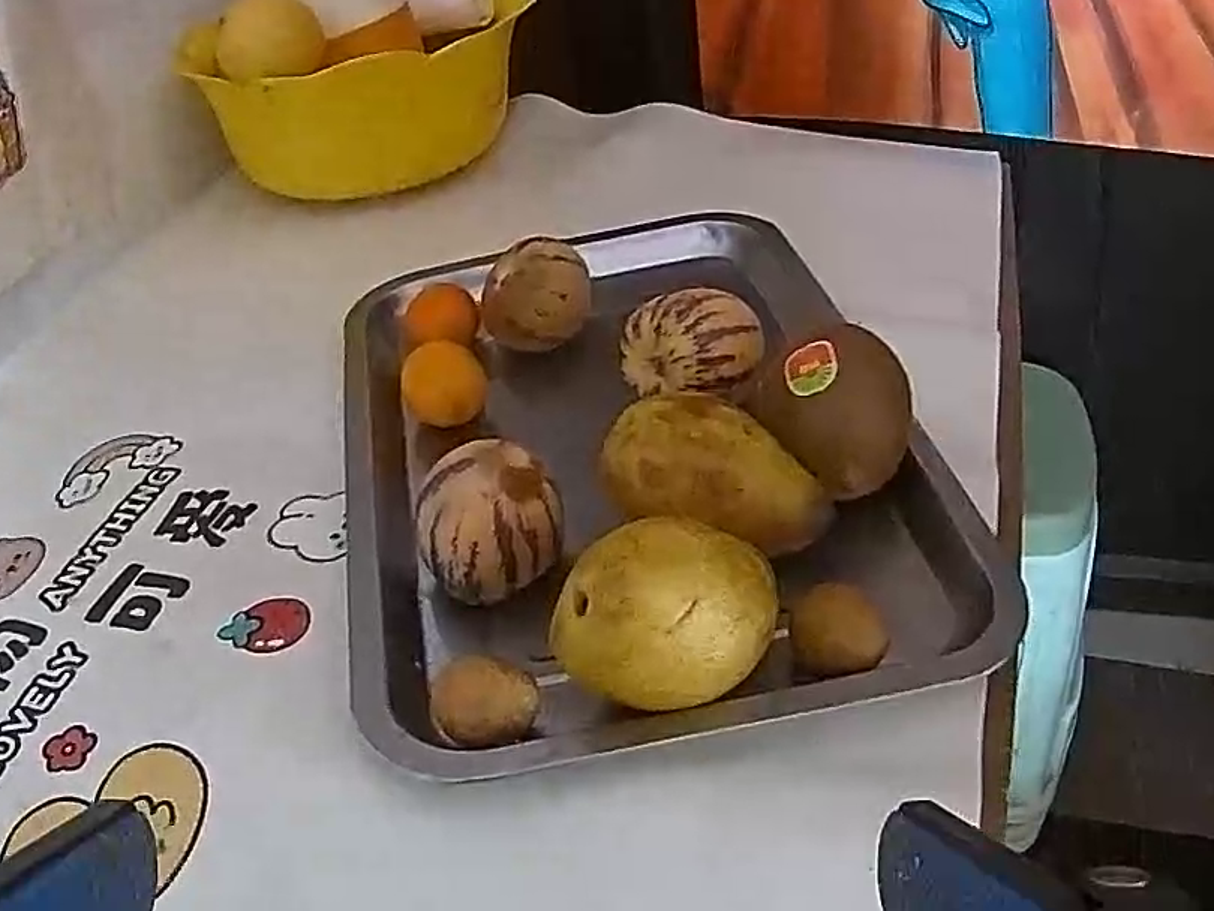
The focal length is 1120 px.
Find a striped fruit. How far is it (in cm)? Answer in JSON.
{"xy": [490, 505], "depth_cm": 34.3}
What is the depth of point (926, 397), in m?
0.412
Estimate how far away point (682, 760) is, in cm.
30.4
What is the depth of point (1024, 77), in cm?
80.4
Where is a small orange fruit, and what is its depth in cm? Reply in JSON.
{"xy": [441, 370], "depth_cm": 43.2}
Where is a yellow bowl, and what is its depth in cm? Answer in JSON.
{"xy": [399, 120], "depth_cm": 57.5}
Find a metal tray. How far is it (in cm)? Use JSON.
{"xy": [916, 546], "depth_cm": 35.4}
